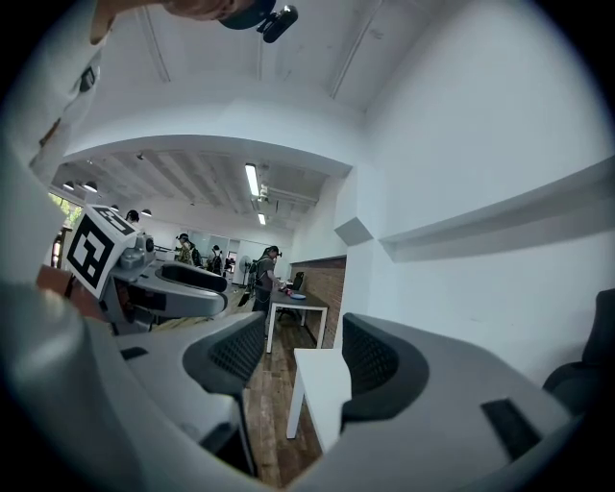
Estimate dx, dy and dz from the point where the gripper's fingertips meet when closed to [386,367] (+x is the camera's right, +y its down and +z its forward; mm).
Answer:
(43, 4, -59)

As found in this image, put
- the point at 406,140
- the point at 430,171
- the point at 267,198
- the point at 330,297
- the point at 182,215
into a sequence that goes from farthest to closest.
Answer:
the point at 182,215 → the point at 267,198 → the point at 330,297 → the point at 406,140 → the point at 430,171

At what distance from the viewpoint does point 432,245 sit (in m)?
0.683

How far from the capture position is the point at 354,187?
110.8cm

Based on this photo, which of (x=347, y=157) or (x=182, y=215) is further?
(x=182, y=215)

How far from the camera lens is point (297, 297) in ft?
7.240

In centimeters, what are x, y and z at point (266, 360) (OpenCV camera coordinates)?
(-49.6, 147.9, 145.3)

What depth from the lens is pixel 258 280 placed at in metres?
2.113

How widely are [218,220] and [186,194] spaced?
1.542m

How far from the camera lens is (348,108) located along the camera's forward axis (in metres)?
1.384

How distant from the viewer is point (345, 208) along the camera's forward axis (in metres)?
1.213

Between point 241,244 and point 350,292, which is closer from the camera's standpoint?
point 350,292

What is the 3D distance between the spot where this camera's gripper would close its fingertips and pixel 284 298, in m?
2.213

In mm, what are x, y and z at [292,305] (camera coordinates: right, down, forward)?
(-193, 863, 1848)

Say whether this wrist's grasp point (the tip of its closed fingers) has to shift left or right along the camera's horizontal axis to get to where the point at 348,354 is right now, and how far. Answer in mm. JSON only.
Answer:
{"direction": "right", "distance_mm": 35}

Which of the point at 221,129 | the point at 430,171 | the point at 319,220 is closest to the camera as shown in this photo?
the point at 430,171

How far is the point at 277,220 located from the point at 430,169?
4.991 metres

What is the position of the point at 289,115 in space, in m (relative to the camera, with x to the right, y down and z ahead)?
(-0.170, -1.237, 1.162)

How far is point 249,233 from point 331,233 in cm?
376.6

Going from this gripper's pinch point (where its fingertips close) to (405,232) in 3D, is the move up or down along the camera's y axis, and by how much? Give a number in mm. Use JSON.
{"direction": "up", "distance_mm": 105}

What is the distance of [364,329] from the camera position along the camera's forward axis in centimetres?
7.1

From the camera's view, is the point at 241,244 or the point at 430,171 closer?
the point at 430,171

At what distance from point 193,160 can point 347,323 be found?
4502 millimetres

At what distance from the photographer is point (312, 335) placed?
2.213 m

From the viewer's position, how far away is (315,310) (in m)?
2.313

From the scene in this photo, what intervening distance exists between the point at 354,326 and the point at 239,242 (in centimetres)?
537.1

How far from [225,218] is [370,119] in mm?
5176
